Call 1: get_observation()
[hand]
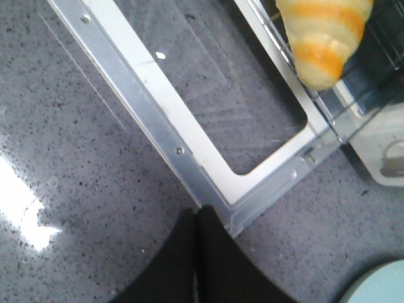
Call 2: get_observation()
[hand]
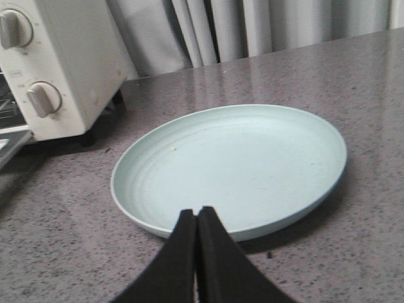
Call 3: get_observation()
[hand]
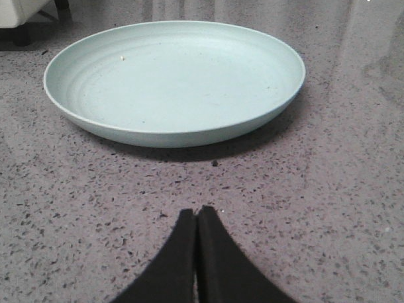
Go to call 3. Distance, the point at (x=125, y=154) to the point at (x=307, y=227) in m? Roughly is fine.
0.12
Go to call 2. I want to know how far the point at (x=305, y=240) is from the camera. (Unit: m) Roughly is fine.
0.22
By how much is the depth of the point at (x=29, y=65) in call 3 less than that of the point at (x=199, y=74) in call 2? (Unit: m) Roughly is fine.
0.28
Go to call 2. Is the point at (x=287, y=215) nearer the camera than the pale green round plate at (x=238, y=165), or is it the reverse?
point at (x=287, y=215)
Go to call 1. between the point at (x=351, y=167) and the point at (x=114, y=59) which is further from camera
point at (x=351, y=167)
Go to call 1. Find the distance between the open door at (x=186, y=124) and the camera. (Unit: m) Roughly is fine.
0.26
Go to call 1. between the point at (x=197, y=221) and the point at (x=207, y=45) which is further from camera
point at (x=207, y=45)
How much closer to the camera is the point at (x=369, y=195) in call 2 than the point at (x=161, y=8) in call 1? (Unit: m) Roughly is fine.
0.05
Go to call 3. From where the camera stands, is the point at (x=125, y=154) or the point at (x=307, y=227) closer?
point at (x=307, y=227)
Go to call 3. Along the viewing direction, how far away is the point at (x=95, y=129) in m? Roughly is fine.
0.20
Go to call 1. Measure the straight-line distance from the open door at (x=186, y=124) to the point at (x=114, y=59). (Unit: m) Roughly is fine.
0.07
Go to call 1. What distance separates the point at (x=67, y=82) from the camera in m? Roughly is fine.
0.26
